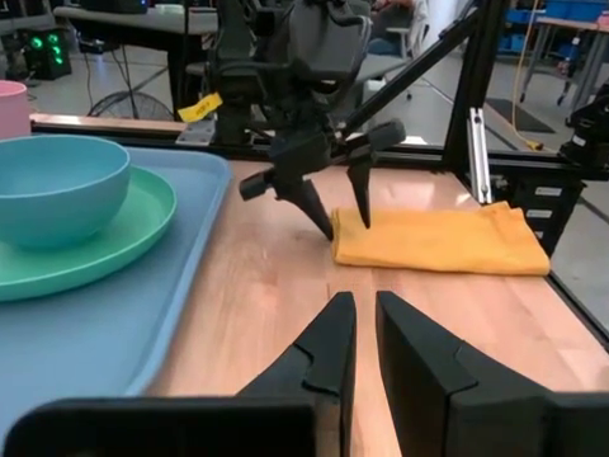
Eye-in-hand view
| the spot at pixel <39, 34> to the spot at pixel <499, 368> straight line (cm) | 514.9 |
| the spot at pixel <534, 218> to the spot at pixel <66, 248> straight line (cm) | 79.4 |
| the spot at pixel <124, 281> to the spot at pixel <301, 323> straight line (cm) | 17.6 |
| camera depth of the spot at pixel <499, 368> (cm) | 6.3 |
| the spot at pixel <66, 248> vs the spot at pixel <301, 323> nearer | spot at pixel <301, 323> |
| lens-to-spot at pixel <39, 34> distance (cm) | 408.7 |
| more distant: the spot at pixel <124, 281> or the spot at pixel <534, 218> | spot at pixel <534, 218> |
